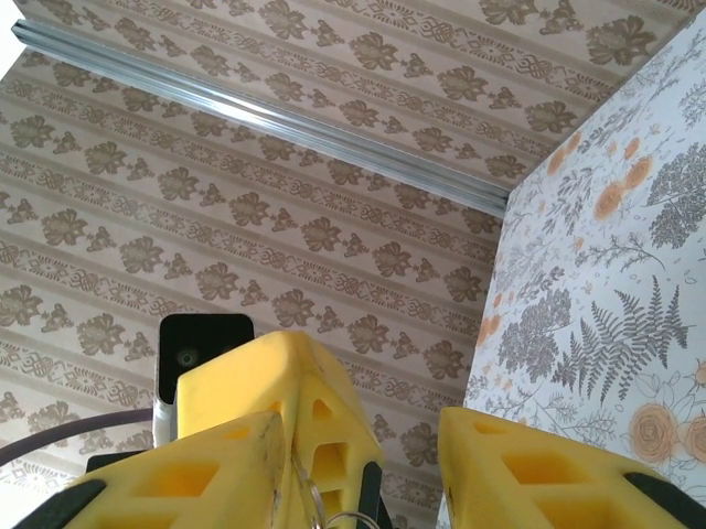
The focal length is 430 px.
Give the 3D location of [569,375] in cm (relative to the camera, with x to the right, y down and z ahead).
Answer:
(19.9, 10.4, 39.9)

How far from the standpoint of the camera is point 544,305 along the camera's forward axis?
49.3 cm

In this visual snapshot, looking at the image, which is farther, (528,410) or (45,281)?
(45,281)

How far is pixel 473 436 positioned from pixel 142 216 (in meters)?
0.777

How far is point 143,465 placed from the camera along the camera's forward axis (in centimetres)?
6.8

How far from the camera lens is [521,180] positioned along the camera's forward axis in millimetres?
775

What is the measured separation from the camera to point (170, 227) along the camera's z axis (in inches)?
29.14

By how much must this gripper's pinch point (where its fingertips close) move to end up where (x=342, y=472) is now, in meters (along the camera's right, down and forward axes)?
(-0.005, 0.017, 0.015)

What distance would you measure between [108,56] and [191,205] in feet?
1.086

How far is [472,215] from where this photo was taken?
2.702ft

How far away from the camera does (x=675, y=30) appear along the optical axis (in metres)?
0.456

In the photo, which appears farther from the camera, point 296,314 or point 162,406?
point 296,314

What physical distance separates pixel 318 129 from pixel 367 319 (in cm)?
36.2

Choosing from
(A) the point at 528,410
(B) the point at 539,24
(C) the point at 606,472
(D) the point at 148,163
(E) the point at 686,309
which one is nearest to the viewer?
(C) the point at 606,472

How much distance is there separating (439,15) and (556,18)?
135 mm

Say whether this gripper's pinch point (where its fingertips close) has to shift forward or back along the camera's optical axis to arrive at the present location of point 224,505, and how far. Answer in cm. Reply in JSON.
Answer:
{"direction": "back", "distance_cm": 3.6}

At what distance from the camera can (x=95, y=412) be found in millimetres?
642

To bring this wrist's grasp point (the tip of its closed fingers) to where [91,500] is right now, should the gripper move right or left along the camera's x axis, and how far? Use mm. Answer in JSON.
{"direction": "left", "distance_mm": 38}

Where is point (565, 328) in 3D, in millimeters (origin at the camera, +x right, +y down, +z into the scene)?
(212, 66, 434)

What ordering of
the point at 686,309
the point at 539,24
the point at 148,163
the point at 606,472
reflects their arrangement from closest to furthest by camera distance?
the point at 606,472 < the point at 686,309 < the point at 539,24 < the point at 148,163

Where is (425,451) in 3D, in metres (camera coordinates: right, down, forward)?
(0.110, 0.300, 0.687)

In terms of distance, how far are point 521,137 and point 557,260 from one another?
0.878 ft

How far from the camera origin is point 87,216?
0.724 meters

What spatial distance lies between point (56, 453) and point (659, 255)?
78.7 centimetres

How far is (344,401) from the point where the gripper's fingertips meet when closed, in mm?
12

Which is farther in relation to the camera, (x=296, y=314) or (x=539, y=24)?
(x=296, y=314)

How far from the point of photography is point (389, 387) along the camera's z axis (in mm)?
712
